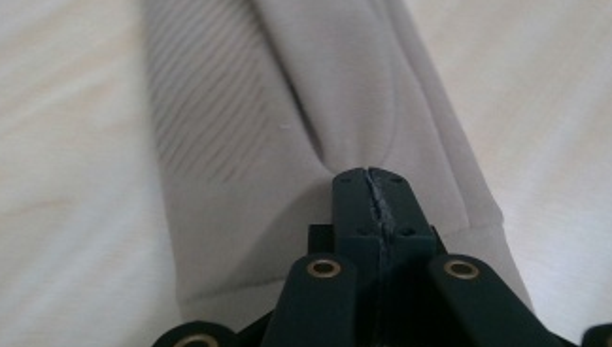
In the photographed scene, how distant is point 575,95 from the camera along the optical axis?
0.469 feet

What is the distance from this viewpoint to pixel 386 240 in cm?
7.7

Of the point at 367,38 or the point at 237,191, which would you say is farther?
the point at 367,38

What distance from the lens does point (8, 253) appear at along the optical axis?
0.11m

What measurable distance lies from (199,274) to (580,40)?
162 millimetres

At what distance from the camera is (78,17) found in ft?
0.45

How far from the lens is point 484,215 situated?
4.17 inches

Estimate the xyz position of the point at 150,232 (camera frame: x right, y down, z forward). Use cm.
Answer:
(-4.2, 1.6, 11.4)

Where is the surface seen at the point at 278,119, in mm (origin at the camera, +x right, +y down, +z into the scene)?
(-7, -15, 112)

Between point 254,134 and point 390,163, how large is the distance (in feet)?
0.12

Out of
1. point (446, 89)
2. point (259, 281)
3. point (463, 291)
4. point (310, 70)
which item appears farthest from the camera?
point (446, 89)

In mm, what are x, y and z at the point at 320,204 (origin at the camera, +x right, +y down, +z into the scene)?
(4, 8, 100)

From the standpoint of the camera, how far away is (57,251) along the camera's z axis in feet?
0.36

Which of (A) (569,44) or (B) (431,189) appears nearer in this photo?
(B) (431,189)

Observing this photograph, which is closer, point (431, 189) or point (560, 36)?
point (431, 189)

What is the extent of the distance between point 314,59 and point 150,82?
5.2 cm

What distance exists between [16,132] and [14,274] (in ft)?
0.13

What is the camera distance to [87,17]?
0.452 feet

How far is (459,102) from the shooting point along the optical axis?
138 millimetres

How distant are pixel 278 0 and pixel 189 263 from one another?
0.278 ft

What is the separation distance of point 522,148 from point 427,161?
46mm

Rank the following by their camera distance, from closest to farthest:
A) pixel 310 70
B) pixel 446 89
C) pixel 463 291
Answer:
pixel 463 291 < pixel 310 70 < pixel 446 89

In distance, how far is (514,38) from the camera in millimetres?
150
